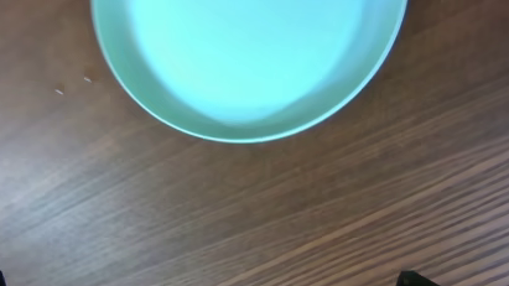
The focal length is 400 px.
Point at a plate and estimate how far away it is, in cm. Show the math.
Location: (248, 8)
Opposite edges: (95, 31), (396, 31)
Apparent span = 396 - 95 = 301 px
Physical span ≈ 18.0 cm
Distance from the camera = focal length · physical span / apparent span = 400 · 18.0 / 301 = 23.9 cm
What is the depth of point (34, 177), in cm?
31.0
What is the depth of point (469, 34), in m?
0.232
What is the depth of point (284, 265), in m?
0.267
